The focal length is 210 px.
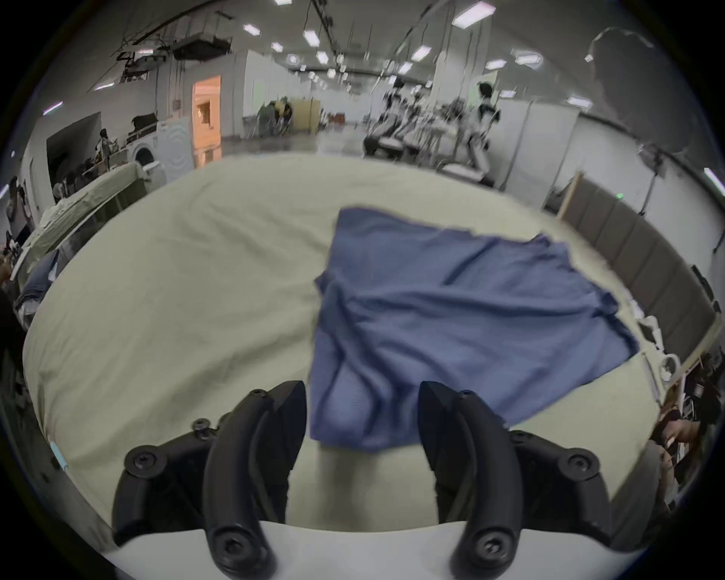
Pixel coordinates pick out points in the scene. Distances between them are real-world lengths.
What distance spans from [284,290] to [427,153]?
5.024 metres

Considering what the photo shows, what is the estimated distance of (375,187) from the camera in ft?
1.621

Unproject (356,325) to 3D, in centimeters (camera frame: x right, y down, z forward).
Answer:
(-0.5, 2.8, 17.3)

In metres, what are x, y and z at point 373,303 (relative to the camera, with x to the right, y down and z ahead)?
(0.010, 0.011, 0.195)

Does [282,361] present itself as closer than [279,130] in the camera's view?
Yes

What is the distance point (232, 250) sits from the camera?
247 millimetres

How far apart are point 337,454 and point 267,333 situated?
0.112 metres

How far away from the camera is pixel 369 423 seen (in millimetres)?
128

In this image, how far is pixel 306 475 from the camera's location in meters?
0.101

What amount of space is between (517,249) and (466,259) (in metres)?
0.188

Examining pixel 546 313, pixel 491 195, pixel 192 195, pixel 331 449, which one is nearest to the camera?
pixel 331 449

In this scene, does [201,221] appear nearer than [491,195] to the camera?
Yes

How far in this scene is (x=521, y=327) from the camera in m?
0.203

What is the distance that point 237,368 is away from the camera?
143 mm

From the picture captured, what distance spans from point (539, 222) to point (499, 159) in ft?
10.808

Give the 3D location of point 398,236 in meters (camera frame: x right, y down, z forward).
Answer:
(0.052, -0.078, 0.299)

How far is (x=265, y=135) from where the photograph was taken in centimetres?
491.6

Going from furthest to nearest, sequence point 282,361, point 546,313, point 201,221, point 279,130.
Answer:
point 279,130
point 201,221
point 546,313
point 282,361

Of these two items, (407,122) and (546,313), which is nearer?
(546,313)

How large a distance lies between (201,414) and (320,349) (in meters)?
0.110

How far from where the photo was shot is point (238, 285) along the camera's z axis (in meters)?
0.205

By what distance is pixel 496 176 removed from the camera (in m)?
2.868

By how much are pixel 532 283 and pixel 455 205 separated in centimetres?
31.1
